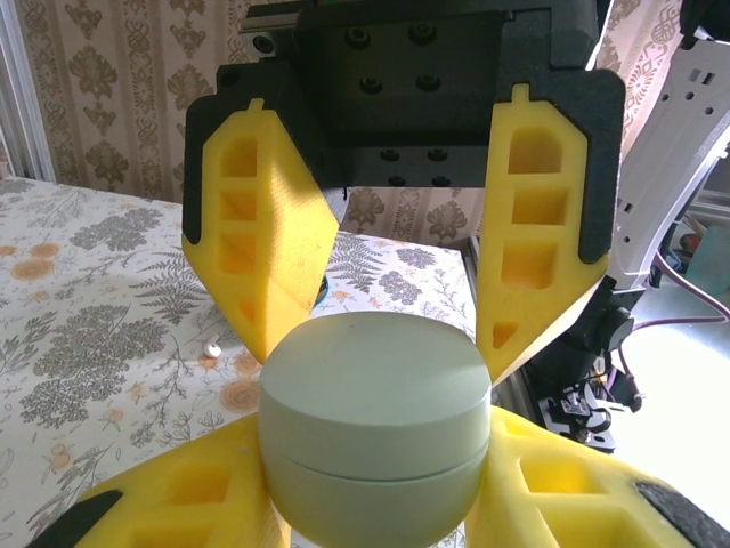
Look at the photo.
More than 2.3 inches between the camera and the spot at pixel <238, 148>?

yep

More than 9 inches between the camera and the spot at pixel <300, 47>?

nope

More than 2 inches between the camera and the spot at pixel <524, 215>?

yep

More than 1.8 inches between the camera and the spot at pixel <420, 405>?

yep

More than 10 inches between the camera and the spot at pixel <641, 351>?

yep

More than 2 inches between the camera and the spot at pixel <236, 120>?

yep

